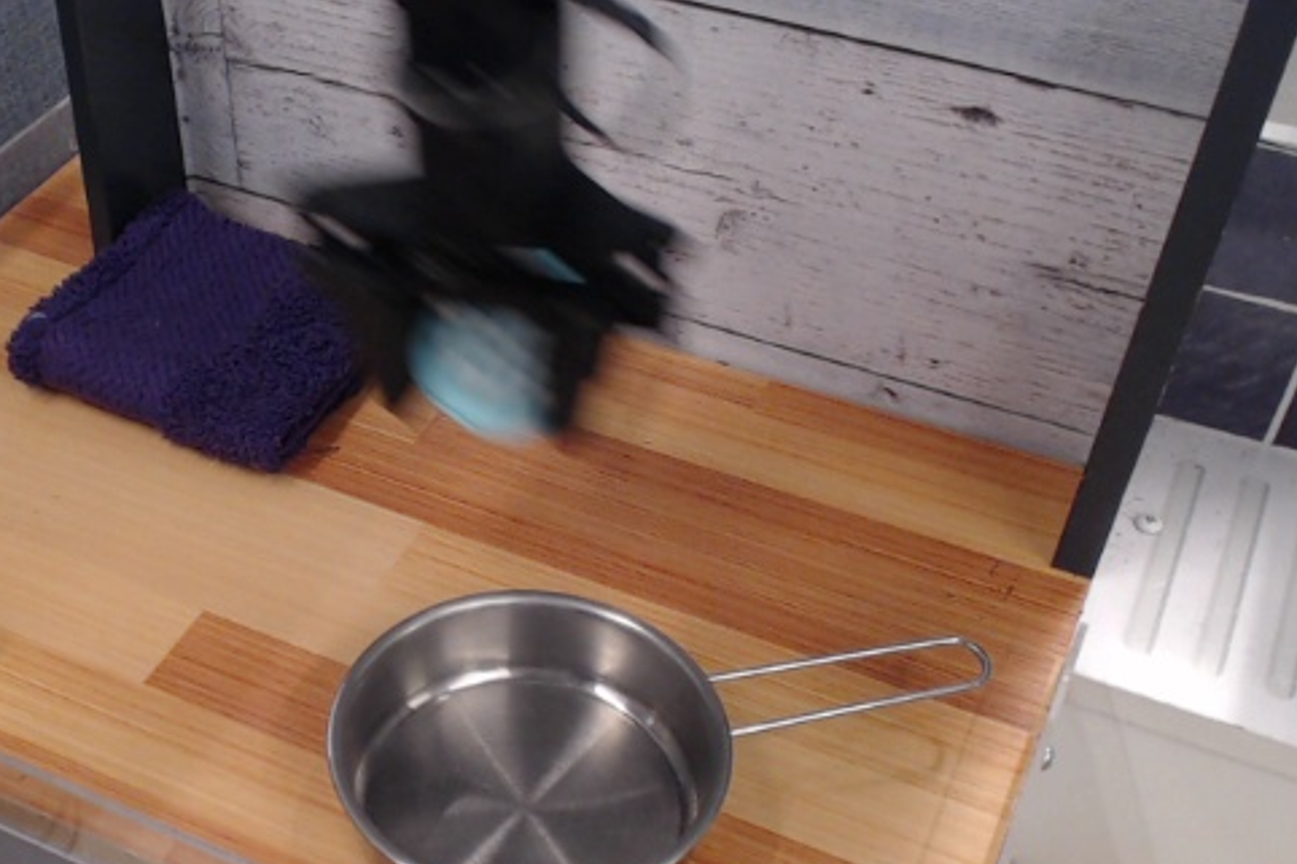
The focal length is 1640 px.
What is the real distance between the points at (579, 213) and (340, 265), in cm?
6.3
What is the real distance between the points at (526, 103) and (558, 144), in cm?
4.0
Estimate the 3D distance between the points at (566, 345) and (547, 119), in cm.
5.5
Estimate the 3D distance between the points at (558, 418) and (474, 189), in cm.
7.4
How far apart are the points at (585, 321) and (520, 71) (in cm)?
6.6
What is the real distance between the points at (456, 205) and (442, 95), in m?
0.036
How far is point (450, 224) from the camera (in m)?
0.396
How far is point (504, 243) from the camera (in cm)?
39.5
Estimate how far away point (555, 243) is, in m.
0.394
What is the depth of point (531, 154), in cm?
39.2
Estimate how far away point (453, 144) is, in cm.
37.7
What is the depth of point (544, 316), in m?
0.406
